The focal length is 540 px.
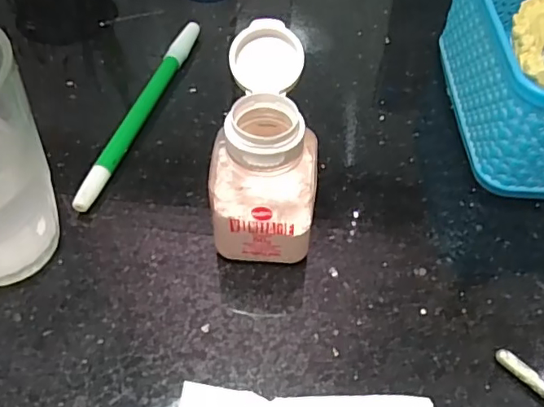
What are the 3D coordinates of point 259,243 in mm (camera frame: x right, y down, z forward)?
(-5, 17, 223)

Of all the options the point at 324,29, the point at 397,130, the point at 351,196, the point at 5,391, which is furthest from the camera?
the point at 324,29

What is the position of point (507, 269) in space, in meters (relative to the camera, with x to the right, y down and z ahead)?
(0.103, 0.029, 0.237)

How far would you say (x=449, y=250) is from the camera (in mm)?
242

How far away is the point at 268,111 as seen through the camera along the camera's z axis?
20.7 centimetres

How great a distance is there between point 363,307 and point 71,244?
0.430 ft

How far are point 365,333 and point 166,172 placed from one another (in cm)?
12.4

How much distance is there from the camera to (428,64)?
0.322m

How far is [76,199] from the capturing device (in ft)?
0.809

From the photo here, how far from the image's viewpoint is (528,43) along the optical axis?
0.973 feet

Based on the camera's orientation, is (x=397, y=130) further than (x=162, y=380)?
Yes

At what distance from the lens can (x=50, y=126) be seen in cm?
50.1

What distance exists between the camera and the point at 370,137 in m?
0.284

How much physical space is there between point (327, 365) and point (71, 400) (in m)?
0.096

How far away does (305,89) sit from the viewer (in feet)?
1.006

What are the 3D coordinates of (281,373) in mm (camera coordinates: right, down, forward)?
(4, 65, 207)

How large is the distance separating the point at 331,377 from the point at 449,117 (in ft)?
0.527

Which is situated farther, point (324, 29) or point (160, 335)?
point (324, 29)

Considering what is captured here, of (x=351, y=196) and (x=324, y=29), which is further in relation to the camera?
(x=324, y=29)

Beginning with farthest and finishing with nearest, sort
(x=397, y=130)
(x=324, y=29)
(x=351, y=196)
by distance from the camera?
(x=324, y=29), (x=397, y=130), (x=351, y=196)

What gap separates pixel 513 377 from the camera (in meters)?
0.205

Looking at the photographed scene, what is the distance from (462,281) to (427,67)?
14.4 cm
